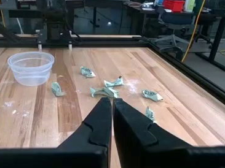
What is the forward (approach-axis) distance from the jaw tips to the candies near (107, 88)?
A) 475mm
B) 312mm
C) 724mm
B) 312mm
